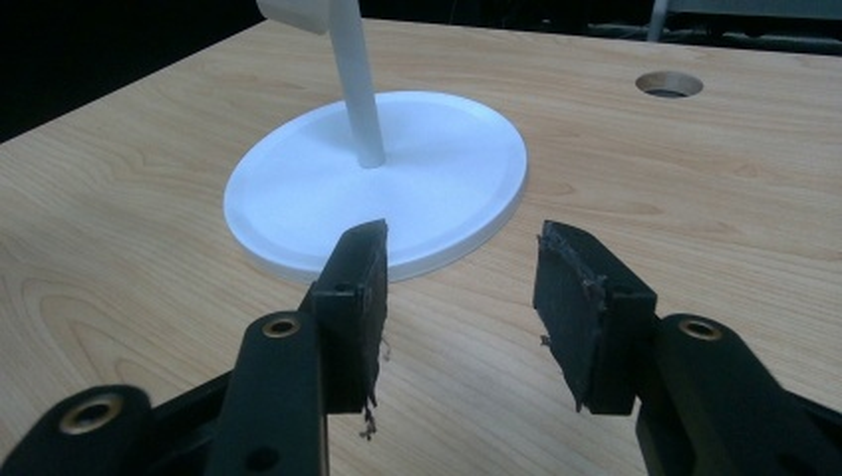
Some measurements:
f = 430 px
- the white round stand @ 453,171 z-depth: 285 millimetres
